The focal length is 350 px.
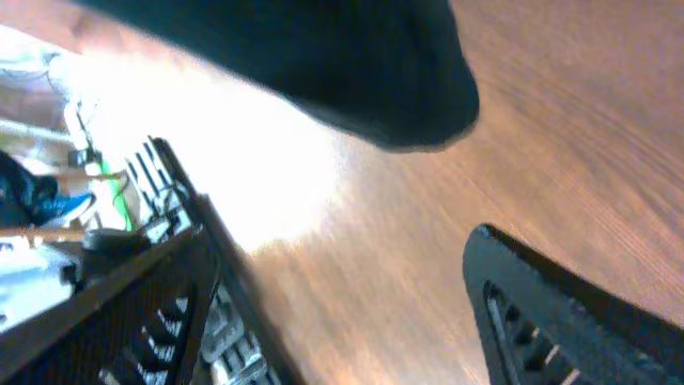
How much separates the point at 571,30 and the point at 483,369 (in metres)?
0.28

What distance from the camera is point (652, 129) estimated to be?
0.802 feet

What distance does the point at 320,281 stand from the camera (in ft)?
1.16

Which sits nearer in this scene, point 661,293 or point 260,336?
point 661,293

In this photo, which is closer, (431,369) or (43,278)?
(43,278)

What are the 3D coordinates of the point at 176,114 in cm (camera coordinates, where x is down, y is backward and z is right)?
(-10.9, -49.3, -23.1)

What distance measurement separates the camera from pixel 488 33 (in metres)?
0.31

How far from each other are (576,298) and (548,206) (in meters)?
0.24

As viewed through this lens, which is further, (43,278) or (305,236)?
(305,236)

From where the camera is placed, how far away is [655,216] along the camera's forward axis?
0.24m

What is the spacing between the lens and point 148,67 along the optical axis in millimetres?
542

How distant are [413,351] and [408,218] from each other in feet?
0.38

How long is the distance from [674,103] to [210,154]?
456 mm

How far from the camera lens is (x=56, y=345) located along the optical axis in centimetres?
5.2

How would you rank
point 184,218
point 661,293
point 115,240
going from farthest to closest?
point 184,218 > point 115,240 > point 661,293

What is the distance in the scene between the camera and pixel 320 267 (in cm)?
35.5

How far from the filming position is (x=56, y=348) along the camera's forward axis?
0.05 meters

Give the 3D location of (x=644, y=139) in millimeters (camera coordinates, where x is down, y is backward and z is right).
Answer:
(-37, -246, 219)

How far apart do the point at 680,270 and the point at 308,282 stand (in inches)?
11.51

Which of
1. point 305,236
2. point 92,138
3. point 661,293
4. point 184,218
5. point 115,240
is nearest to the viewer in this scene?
point 661,293

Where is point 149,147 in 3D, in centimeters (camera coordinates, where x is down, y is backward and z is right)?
(-6.2, -48.7, -26.8)

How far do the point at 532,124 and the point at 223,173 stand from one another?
34.1cm

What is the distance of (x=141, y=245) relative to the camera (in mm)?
305
